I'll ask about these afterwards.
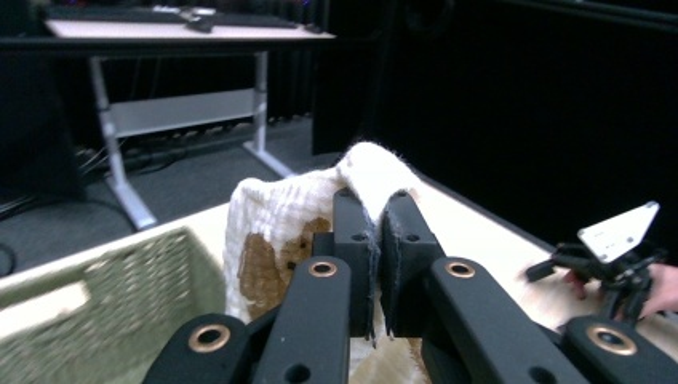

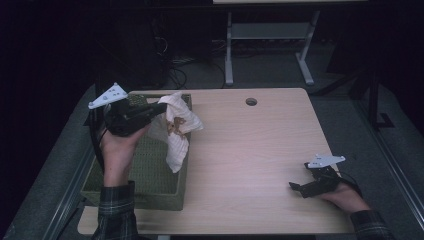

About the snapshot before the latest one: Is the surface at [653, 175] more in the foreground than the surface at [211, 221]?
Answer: No
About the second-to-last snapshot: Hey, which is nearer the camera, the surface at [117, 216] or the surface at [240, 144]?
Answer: The surface at [117, 216] sits closer.
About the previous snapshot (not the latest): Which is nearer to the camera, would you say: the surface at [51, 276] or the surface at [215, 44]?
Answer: I'd say the surface at [51, 276].
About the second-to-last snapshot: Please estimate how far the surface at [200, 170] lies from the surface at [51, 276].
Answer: The distance is about 1.72 metres.
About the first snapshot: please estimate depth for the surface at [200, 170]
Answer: Maybe 1.89 metres.
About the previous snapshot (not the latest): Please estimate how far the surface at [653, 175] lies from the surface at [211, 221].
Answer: roughly 1.10 metres
